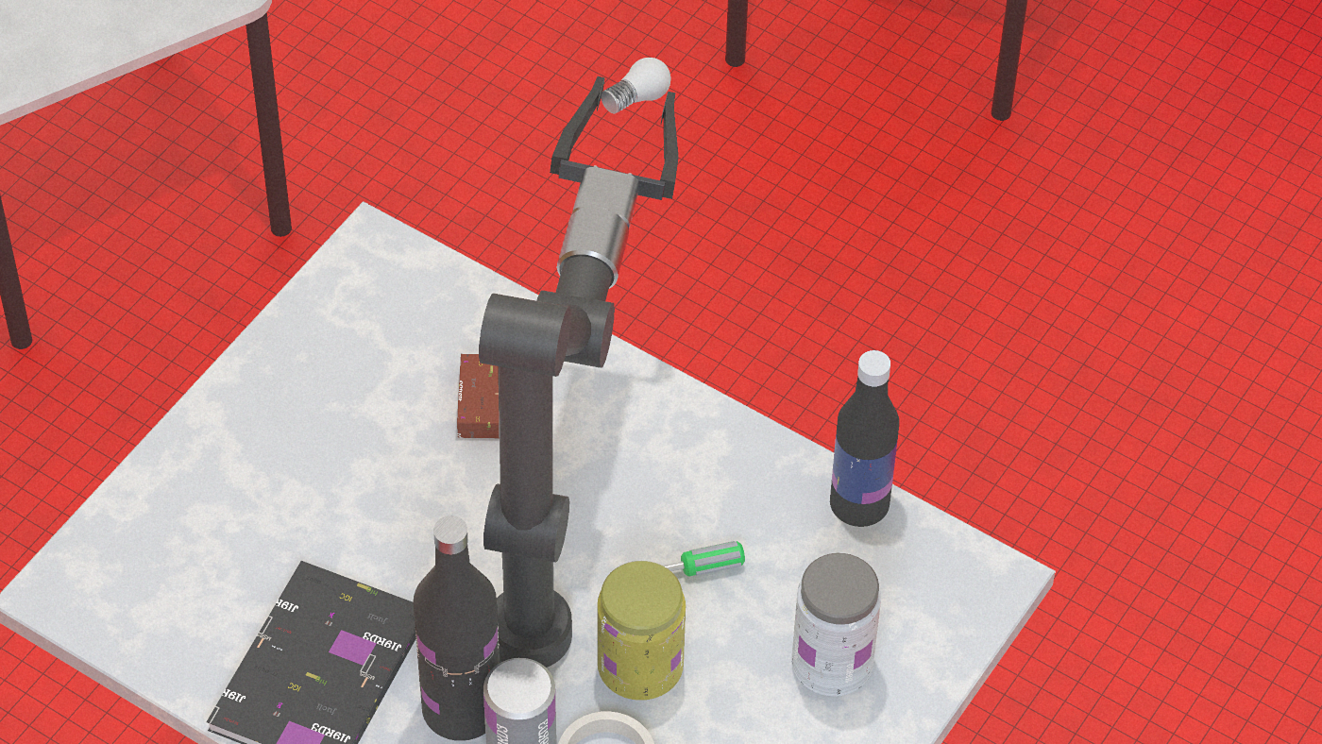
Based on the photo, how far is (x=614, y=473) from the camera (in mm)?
3410

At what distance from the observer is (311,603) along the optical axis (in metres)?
3.293

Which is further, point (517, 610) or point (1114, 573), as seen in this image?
point (1114, 573)

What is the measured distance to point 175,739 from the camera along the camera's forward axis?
4.107m

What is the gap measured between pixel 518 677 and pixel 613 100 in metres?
0.586

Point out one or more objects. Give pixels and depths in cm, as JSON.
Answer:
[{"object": "bottle", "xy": [454, 635], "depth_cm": 307.4}, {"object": "jar", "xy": [640, 630], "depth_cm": 315.2}]

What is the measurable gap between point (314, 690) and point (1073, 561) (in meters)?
1.347

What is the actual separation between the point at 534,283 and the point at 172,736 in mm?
818

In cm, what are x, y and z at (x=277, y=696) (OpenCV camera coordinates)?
(-36.4, 30.8, 323.0)

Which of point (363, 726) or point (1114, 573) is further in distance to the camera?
point (1114, 573)

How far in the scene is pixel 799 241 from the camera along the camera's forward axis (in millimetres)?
4582

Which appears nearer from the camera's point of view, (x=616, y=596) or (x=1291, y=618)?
(x=616, y=596)

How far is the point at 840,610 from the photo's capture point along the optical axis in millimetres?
3149

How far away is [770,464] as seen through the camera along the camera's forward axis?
3420mm

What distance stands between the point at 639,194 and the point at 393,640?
1.608 feet

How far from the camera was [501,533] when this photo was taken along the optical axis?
122.45 inches

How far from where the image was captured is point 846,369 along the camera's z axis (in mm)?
4455

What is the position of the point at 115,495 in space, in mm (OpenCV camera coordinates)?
(-543, 123, 3386)
